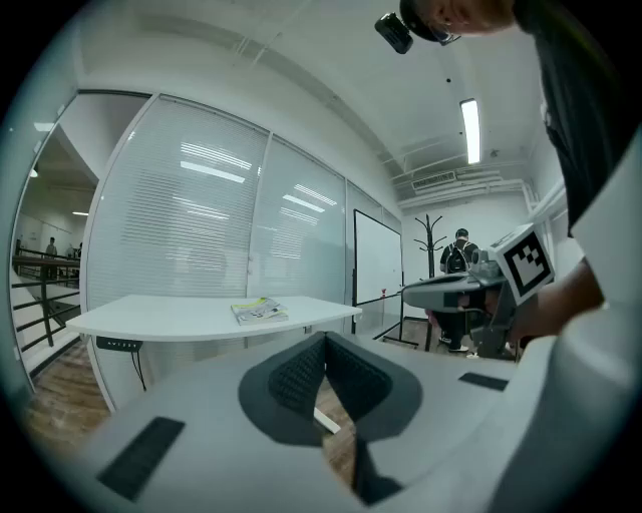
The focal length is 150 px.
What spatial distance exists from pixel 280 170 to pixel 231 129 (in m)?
0.552

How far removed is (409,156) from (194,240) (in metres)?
3.599

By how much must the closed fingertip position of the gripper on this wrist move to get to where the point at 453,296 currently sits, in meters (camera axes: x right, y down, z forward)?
(0.153, -0.005, 0.037)

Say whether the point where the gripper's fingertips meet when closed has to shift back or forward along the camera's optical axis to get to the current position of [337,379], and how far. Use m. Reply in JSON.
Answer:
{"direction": "back", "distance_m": 0.023}

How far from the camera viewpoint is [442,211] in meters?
2.772

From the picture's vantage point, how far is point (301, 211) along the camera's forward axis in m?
1.335

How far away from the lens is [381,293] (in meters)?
1.542

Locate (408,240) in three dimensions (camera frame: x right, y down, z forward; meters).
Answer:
(2.002, -0.360, 3.186)

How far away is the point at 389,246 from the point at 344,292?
787 mm

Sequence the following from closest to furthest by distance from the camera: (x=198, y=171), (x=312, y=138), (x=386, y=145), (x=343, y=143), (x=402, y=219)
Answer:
(x=198, y=171) < (x=312, y=138) < (x=343, y=143) < (x=386, y=145) < (x=402, y=219)

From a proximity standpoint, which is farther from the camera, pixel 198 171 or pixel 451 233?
pixel 451 233

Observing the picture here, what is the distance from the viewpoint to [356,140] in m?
2.198

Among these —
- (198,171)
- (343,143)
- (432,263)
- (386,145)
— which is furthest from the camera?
(386,145)

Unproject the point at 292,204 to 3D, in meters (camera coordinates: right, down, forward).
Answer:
(-0.255, -0.456, 1.278)

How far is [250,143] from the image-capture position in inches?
40.27

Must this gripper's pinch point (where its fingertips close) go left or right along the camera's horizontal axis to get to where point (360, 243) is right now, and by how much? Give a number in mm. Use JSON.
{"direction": "right", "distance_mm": 348}

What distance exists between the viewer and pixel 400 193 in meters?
3.297

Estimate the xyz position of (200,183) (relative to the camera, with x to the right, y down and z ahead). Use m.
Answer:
(-0.801, -0.482, 0.785)

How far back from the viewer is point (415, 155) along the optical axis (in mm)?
2389

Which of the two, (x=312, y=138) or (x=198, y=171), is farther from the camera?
(x=312, y=138)

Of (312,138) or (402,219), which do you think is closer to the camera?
(312,138)

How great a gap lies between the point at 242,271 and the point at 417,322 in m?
3.476

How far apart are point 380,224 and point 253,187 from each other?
4.458 feet

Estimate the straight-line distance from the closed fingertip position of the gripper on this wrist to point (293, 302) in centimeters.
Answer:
89.3

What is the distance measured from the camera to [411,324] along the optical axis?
2725 mm

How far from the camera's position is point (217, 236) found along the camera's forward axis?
865mm

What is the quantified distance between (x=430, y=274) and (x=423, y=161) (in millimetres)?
2651
